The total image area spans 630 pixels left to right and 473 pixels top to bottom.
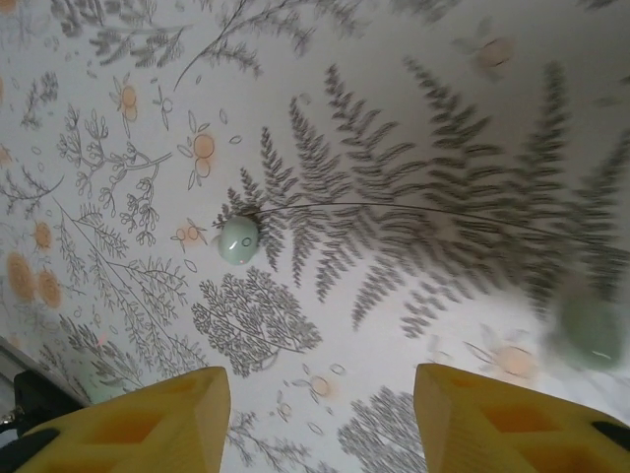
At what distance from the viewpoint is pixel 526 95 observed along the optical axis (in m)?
0.12

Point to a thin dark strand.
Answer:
(415, 208)

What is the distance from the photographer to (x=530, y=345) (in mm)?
126

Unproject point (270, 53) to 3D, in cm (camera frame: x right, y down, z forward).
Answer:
(-1.9, -7.4, 15.5)

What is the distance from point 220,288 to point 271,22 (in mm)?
121

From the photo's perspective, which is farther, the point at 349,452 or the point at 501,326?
the point at 349,452

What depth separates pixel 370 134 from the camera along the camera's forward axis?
0.461ft

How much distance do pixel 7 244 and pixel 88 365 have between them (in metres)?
0.12

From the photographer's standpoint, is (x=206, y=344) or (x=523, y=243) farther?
(x=206, y=344)

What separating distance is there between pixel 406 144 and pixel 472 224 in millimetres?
36

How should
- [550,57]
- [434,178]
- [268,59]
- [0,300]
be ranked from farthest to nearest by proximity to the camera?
[0,300] → [268,59] → [434,178] → [550,57]

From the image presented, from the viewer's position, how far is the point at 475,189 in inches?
4.97

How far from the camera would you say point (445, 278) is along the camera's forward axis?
136 mm

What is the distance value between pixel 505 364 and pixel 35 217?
302 mm

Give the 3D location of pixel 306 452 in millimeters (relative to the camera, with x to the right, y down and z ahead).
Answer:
(-5, 103, 181)

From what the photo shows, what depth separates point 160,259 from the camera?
20.9cm

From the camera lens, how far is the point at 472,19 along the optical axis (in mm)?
119

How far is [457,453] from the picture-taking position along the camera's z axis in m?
0.07
